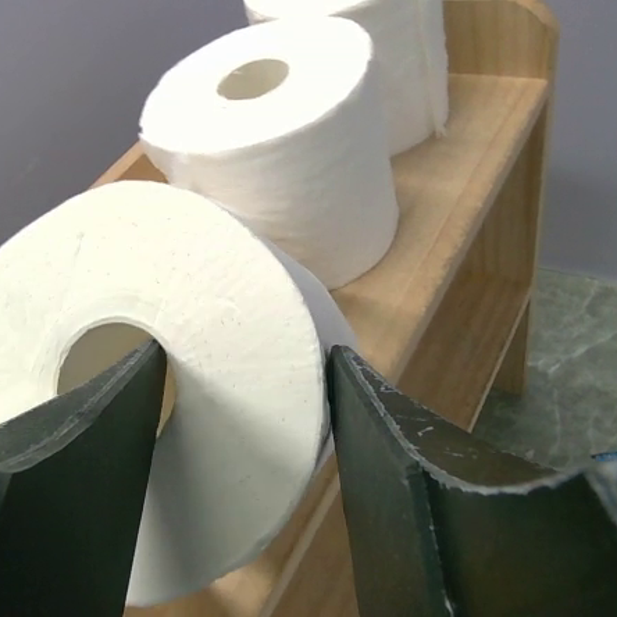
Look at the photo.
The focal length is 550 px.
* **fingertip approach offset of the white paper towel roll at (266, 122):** 11 cm
